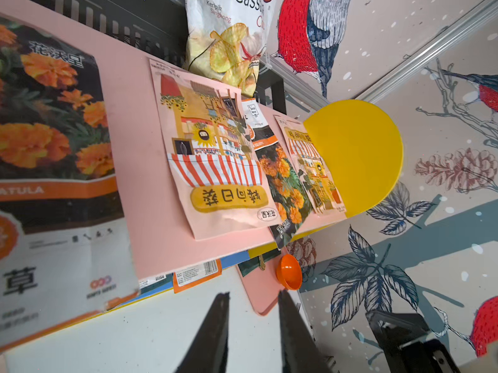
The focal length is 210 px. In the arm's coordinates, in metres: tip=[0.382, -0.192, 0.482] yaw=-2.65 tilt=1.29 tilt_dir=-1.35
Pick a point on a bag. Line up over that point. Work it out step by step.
Bag: pixel (218, 174)
Spot straight below the gripper: (69, 356)
Gap right in the image ≈ 0.003 m
Gap up in the image ≈ 0.110 m
Image right, in the arm's axes = (cos(yaw), sin(yaw)) = (cos(-2.65), sin(-2.65)) = (-0.882, -0.472)
Image up, in the arm's axes = (-sin(yaw), cos(yaw)) = (0.472, -0.882)
Move = gap right × image right + gap up × image up = 0.003 × (-0.882, -0.472) + 0.110 × (0.472, -0.882) = (0.049, -0.098) m
Goal = tip + move = (0.382, -0.192) + (0.049, -0.098) = (0.431, -0.290) m
Distance to move = √(0.049² + (-0.098)²) = 0.110 m
Lined up to begin with (within 0.02 m)? 0.110 ≥ 0.02, so no
